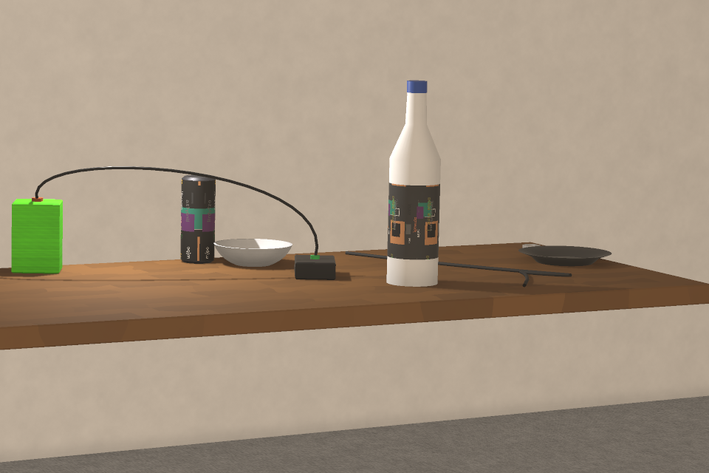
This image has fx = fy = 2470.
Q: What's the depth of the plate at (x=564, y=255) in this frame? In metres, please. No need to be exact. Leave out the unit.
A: 4.0
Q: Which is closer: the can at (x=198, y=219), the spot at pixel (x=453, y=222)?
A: can at (x=198, y=219)
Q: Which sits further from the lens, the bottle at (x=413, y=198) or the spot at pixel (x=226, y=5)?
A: spot at pixel (x=226, y=5)
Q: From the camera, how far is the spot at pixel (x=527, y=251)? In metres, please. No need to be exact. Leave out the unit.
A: 4.0
